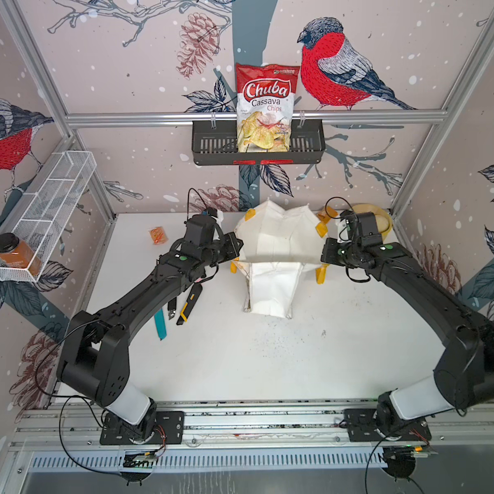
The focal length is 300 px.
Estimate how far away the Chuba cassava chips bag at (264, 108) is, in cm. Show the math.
True size ≈ 16.4 cm
Edge pixels: (236, 108), (292, 108)
Size in pixels = 292 − 236 = 56 px
Distance from the camera = focal length × true size ÷ size in pixels = 300 × 16.4 ÷ 56 = 87.9 cm
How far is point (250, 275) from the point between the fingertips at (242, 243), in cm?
11.2
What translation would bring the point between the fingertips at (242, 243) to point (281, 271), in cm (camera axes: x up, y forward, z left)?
-7.4, -6.0, -10.2
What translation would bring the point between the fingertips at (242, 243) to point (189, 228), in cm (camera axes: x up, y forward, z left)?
3.7, -20.0, 12.0
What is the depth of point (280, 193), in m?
1.228
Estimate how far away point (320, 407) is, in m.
0.785
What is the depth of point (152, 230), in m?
1.158
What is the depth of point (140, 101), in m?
0.935
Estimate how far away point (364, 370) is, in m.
0.846
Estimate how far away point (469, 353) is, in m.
0.420
